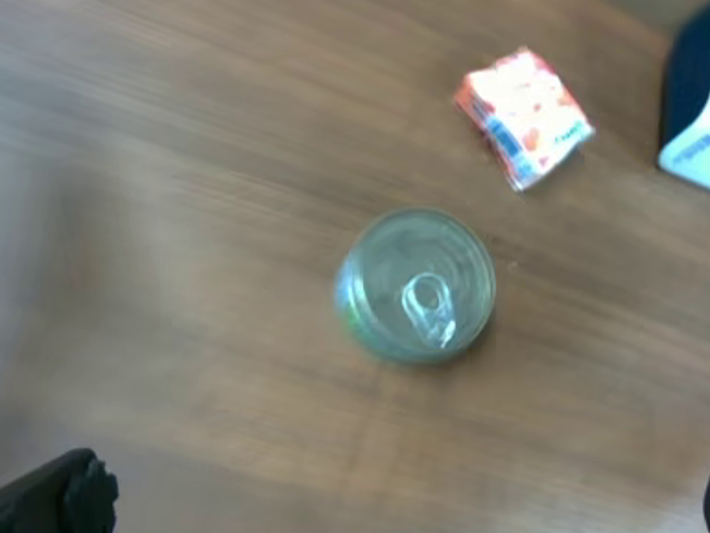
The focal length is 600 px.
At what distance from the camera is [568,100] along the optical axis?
13.70 inches

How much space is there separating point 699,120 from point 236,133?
0.925 ft

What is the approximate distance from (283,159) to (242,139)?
0.023m

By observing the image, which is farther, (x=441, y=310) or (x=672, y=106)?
(x=672, y=106)

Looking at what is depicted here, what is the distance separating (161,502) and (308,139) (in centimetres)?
19.4

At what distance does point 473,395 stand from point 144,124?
22.0 cm

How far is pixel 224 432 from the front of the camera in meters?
0.281

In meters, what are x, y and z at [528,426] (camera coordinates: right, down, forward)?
(0.096, 0.088, 0.321)

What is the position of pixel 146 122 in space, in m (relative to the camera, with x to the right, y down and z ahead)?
(-0.104, -0.073, 0.312)

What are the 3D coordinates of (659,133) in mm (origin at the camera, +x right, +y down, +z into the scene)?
(218, -95, 408)

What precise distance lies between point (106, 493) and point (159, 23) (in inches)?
11.39

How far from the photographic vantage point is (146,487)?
0.267m

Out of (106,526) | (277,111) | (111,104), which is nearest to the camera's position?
(106,526)

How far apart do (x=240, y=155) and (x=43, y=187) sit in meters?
0.092

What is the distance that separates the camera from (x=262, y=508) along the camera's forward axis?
27.7 cm

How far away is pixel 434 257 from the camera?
0.978 feet

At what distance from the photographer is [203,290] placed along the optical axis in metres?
0.296

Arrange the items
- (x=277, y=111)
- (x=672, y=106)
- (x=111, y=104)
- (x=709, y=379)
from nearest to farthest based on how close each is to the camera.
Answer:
(x=111, y=104) < (x=277, y=111) < (x=709, y=379) < (x=672, y=106)

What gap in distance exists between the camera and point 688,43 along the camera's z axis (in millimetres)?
394

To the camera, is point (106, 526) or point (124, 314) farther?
point (124, 314)

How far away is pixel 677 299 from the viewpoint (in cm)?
37.4

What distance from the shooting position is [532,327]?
13.35 inches
